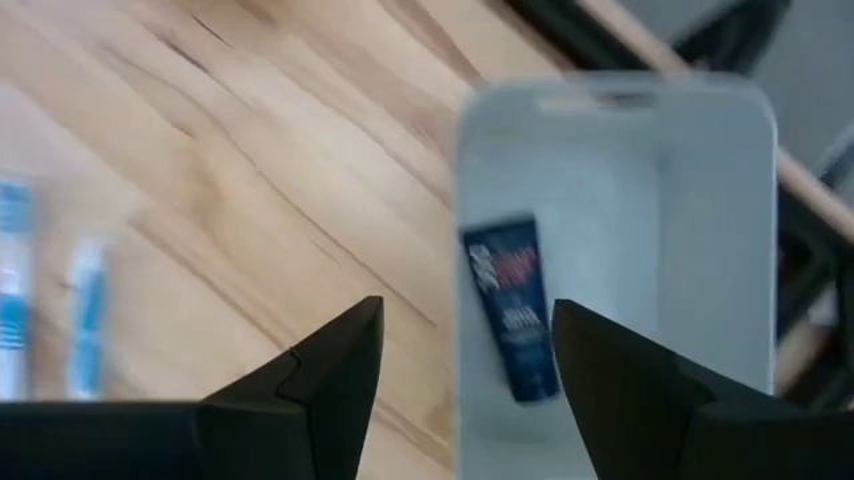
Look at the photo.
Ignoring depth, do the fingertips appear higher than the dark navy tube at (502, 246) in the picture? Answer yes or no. no
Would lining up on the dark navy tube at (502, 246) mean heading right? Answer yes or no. yes
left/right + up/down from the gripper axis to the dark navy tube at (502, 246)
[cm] 3.3 to the right; 3.6 down
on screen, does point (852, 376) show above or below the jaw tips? below
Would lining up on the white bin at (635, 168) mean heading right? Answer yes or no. yes
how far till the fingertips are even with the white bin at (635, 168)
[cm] 16.5
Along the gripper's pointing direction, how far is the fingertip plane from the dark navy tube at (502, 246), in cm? 14.4
